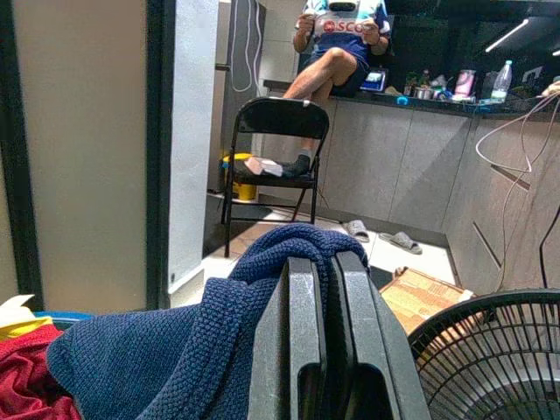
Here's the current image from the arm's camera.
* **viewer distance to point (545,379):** 11.3 in
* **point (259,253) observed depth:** 4.5 in
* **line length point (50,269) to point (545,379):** 39.0 in
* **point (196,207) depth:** 46.4 in
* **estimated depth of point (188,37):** 38.1 in
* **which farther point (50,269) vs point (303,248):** Point (50,269)
